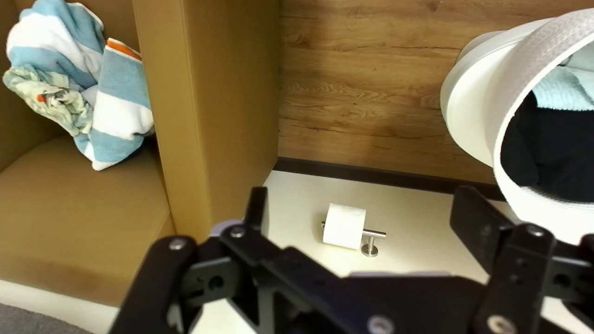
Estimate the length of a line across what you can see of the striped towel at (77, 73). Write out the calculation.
True size ≈ 39.8 cm
Edge pixels: (19, 19), (144, 137)
Size in pixels = √((144 − 19)² + (137 − 19)²) = 172 px
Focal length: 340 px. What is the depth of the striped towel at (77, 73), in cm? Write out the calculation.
Depth = focal length × true size / size in pixels = 340 × 39.8 / 172 = 78.7 cm
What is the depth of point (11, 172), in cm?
94.9
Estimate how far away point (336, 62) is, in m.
1.241
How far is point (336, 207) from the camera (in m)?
0.975
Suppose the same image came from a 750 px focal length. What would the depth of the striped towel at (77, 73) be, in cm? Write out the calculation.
Depth = focal length × true size / size in pixels = 750 × 39.8 / 172 = 173.5 cm
